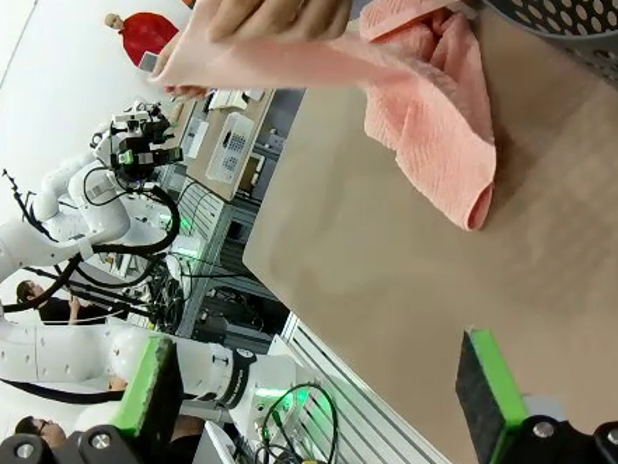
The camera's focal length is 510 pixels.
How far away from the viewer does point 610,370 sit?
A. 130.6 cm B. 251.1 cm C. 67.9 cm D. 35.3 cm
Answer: D
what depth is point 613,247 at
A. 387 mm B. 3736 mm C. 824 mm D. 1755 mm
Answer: A
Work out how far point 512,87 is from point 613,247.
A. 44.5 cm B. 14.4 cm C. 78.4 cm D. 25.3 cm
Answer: D
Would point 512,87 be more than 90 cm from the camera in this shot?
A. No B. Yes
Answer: A
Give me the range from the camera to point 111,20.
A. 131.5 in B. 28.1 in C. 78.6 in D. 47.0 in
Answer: A
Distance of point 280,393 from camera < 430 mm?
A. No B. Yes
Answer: A
